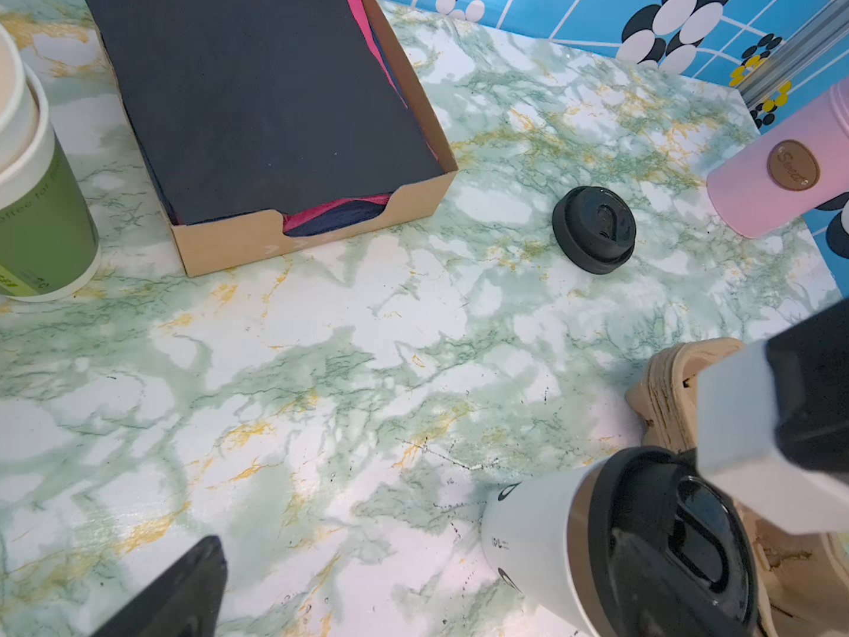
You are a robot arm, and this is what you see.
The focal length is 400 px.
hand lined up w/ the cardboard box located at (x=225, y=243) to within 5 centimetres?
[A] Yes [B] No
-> B
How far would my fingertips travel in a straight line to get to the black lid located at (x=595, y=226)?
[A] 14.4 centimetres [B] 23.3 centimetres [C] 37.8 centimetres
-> C
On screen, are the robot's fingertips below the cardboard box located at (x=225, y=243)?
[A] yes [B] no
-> A
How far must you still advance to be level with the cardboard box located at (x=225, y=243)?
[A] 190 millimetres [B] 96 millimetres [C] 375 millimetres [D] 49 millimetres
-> A
